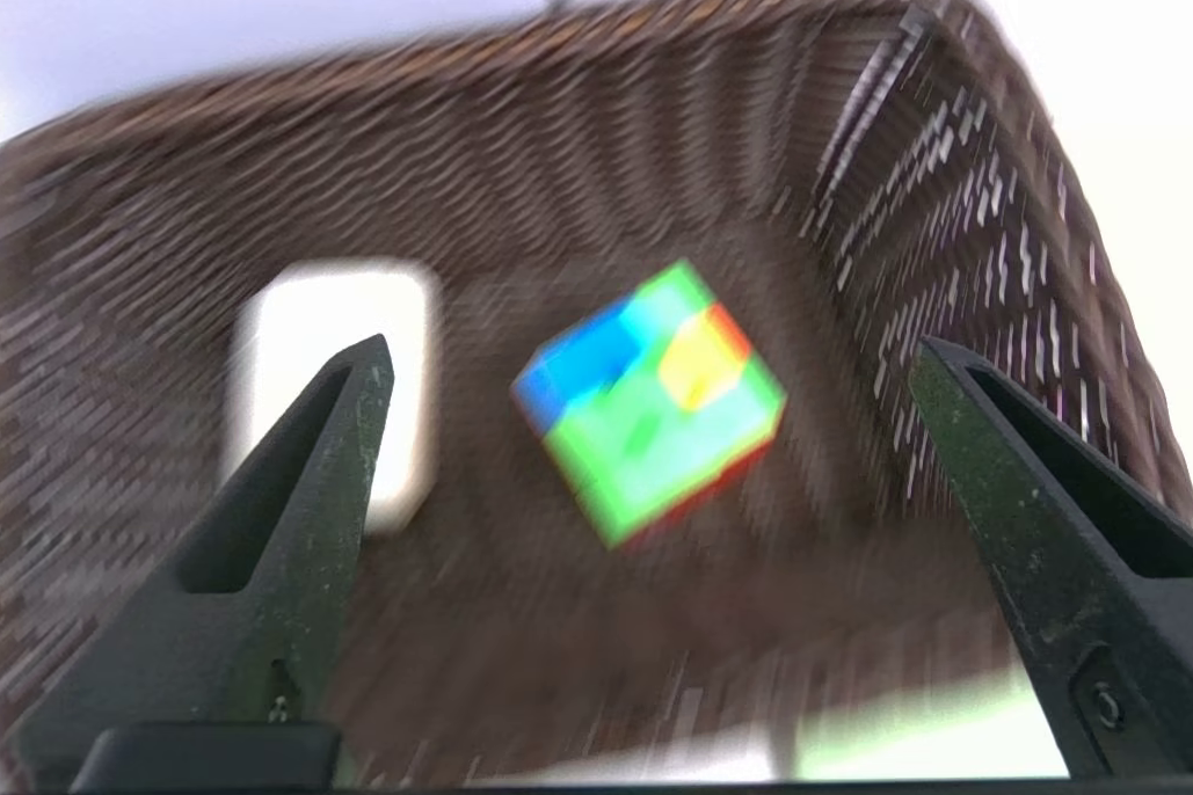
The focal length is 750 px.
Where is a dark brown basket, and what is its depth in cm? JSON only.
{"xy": [776, 126], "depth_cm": 26.7}
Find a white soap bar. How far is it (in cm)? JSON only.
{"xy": [333, 303], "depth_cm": 28.0}
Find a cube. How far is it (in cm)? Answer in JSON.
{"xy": [647, 393], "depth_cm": 26.2}
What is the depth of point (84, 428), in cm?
21.2
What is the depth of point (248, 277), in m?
0.28
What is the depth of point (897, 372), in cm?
26.9
